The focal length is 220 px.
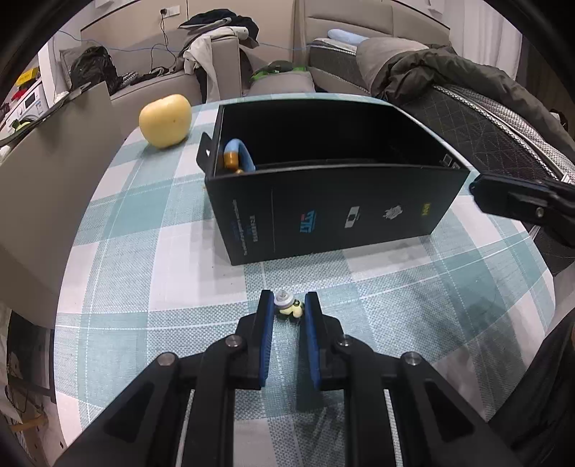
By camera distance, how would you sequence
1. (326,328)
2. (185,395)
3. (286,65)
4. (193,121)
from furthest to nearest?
(286,65), (193,121), (326,328), (185,395)

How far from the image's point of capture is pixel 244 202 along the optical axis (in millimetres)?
105

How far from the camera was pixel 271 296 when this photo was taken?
117 mm

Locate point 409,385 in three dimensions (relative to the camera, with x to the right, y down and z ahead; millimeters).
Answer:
(40, 46, 53)

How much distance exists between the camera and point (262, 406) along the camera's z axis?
9.6 cm

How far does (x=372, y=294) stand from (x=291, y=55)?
6.484ft

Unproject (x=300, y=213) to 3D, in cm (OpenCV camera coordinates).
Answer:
(0.8, -1.7, 11.9)

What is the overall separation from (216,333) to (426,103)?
865 mm

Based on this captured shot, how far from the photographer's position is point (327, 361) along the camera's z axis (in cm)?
7.2

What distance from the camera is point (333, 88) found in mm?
1084

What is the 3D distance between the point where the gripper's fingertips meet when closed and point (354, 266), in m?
0.056

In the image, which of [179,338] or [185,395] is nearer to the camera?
[185,395]

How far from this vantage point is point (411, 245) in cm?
16.2

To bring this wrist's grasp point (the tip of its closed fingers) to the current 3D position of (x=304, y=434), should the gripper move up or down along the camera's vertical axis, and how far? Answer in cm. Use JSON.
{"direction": "down", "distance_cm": 6.7}

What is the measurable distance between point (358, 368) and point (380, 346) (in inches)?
2.60

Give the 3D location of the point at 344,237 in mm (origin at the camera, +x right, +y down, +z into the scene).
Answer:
(39, -5, 146)

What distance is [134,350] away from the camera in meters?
0.107

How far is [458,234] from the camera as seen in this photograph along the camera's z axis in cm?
17.2

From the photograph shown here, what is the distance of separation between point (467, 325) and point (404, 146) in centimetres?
17.1

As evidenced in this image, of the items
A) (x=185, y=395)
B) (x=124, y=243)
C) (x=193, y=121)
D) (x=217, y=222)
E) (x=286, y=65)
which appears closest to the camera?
(x=185, y=395)

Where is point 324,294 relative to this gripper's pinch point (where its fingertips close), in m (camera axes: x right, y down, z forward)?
(0.024, -0.003, 0.007)

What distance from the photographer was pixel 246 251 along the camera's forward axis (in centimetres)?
13.8

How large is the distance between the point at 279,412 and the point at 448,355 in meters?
0.117

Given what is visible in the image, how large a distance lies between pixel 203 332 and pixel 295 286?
65mm

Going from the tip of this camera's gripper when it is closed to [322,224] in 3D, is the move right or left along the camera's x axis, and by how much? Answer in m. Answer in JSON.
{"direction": "right", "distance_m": 0.022}

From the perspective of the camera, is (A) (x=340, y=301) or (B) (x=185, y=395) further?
(A) (x=340, y=301)
